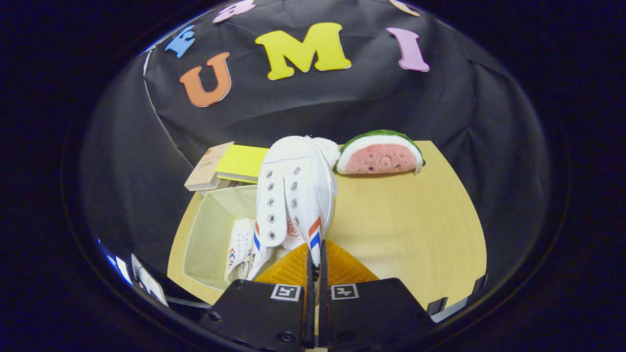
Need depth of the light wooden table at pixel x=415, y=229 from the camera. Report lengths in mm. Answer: Estimated at 331 mm.
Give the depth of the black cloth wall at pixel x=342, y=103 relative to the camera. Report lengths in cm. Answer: I'd say 59.7 cm.
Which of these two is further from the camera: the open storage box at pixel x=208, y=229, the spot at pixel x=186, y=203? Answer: My answer is the spot at pixel x=186, y=203.
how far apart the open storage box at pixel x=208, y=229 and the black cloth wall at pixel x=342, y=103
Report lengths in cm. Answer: Looks like 71.8 cm.
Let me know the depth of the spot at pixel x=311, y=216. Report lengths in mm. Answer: That's 131 mm.
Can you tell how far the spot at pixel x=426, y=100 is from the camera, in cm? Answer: I'd say 53.0 cm.
